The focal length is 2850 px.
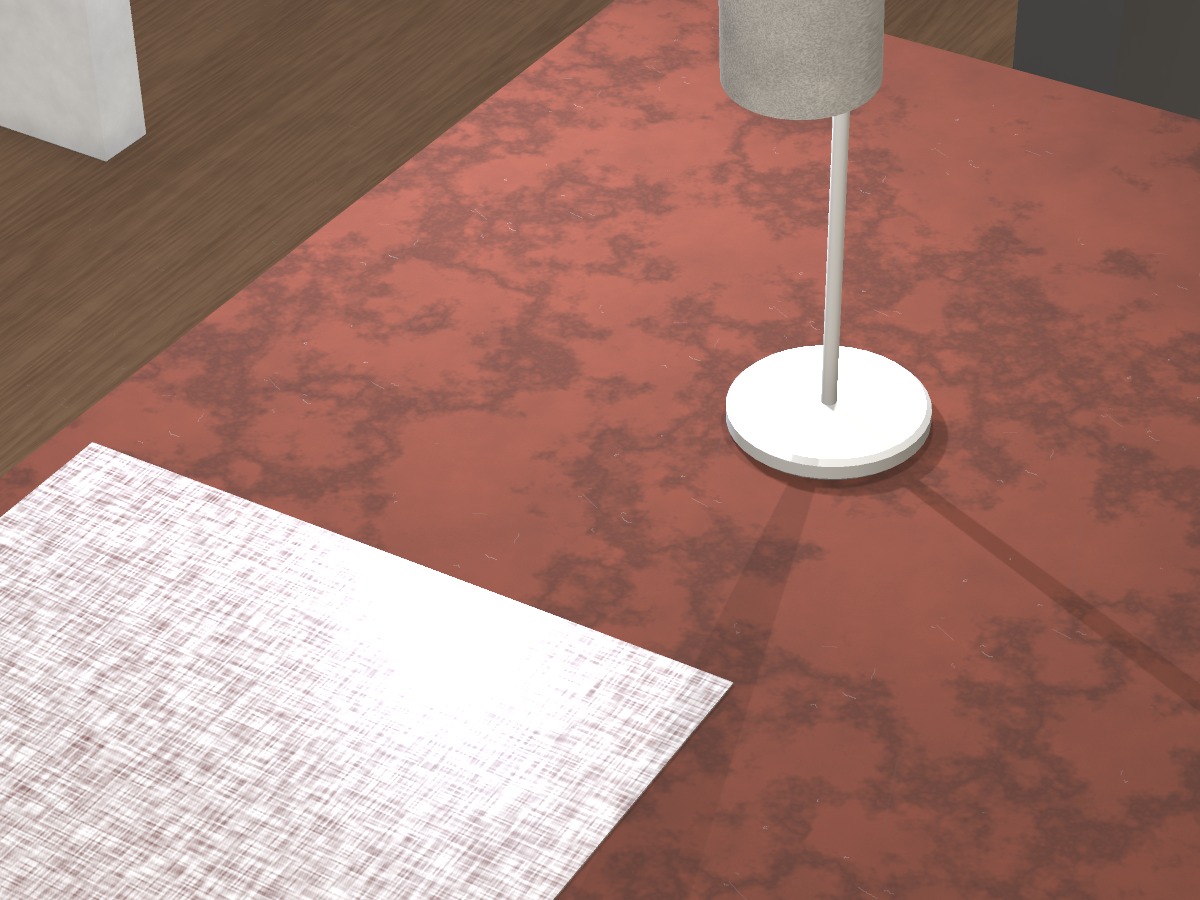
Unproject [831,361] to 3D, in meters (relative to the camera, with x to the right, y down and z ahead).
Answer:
(0.126, -0.048, 1.554)

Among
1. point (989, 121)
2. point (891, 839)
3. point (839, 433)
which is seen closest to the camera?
point (891, 839)

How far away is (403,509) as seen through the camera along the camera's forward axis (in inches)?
60.00

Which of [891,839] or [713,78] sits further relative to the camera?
[713,78]

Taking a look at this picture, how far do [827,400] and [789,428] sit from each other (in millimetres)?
31

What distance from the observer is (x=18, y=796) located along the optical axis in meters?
1.348

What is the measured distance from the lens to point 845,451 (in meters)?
1.537

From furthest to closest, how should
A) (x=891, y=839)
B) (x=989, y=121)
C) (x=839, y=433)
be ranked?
(x=989, y=121) > (x=839, y=433) > (x=891, y=839)

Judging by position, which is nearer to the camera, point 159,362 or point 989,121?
point 159,362

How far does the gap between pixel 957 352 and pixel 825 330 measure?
123 millimetres

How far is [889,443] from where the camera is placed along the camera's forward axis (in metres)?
1.542

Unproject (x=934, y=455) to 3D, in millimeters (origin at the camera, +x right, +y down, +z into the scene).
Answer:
(183, 3, 1556)

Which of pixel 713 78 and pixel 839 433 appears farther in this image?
pixel 713 78

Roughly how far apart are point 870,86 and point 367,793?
408 millimetres

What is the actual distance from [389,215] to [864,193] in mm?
295

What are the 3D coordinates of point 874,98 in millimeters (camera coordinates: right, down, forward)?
(180, -230, 1869)

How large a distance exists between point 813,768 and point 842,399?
28.3 cm

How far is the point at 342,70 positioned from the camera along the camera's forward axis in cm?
329.5

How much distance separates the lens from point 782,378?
1592 millimetres

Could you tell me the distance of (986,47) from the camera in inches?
130.70

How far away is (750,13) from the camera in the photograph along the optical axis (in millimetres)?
1201

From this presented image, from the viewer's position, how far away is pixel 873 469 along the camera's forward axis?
1537 mm

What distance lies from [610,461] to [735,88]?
1.198 ft
